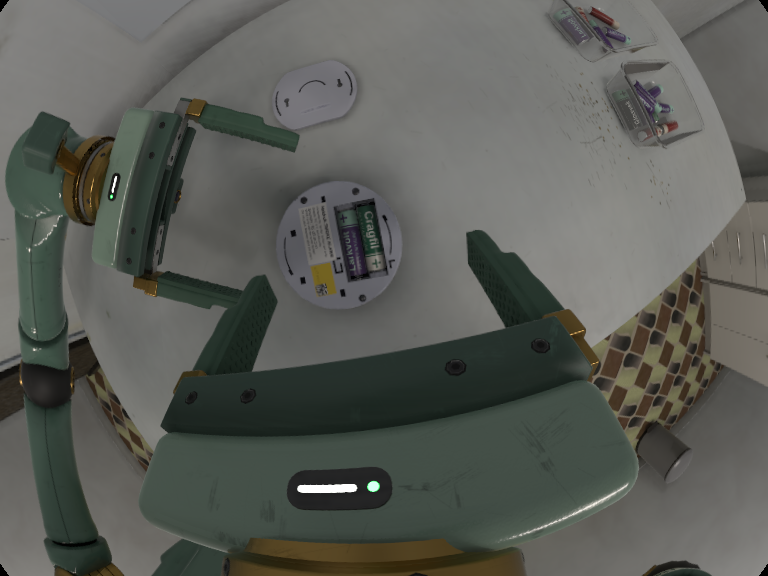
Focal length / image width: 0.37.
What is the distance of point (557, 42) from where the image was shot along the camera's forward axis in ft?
0.66

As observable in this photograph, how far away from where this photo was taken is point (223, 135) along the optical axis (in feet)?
0.77

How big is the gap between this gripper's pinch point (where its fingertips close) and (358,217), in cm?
7.2

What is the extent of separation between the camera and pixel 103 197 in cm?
11.7

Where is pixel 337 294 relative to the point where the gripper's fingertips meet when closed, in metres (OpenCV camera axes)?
(-0.025, 0.016, 0.061)

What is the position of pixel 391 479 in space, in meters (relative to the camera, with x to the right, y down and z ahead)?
(0.001, 0.032, 0.040)

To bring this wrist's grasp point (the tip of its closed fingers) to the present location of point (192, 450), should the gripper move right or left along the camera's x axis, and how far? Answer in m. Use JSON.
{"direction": "left", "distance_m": 0.035}

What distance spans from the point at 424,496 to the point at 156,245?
0.23 metres

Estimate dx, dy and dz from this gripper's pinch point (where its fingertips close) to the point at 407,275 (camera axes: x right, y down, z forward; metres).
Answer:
(0.031, 0.000, 0.100)

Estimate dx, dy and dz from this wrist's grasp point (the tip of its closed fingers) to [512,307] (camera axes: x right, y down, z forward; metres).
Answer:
(0.057, 0.018, -0.055)

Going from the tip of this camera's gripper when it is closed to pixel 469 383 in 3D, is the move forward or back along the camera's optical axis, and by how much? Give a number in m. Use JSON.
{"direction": "back", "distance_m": 0.097}

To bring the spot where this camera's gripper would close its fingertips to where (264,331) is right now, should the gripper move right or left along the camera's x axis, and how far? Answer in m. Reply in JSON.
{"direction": "left", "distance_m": 0.051}

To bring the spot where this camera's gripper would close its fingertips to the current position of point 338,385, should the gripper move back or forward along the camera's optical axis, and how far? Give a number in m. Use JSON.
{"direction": "back", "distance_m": 0.091}

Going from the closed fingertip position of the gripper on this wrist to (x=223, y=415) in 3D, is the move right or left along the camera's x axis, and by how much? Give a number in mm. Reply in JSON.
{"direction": "left", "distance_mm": 30}

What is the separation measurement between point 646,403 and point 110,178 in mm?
2101

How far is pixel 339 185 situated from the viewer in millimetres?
200

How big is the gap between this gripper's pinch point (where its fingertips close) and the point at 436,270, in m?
0.11

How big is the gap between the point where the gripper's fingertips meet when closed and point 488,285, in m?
0.07

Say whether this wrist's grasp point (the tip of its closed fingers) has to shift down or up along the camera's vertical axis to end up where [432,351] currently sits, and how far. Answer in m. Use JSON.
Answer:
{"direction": "down", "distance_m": 0.025}

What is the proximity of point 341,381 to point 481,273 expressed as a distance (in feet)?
0.30
